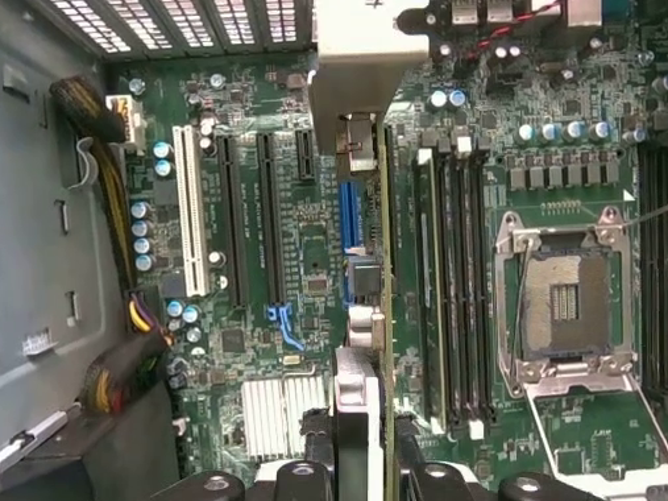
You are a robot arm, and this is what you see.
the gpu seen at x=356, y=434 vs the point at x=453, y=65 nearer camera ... gpu seen at x=356, y=434
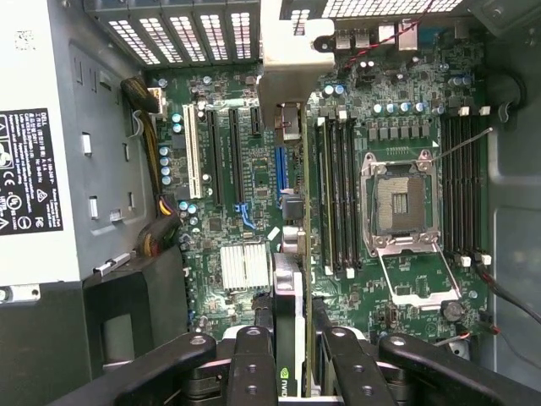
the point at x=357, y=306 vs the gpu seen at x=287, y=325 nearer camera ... gpu seen at x=287, y=325
